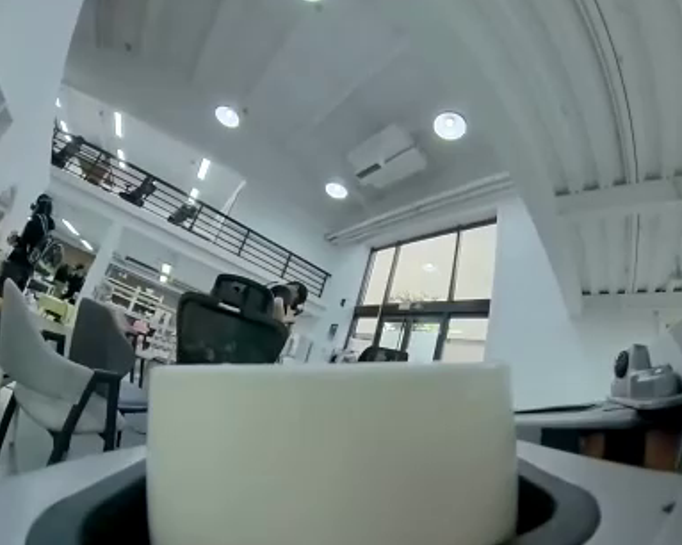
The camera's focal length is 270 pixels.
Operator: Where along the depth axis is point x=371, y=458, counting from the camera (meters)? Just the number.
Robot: 0.06
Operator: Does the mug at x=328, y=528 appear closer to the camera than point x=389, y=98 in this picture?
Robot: yep
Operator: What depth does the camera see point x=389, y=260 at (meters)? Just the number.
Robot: 6.39
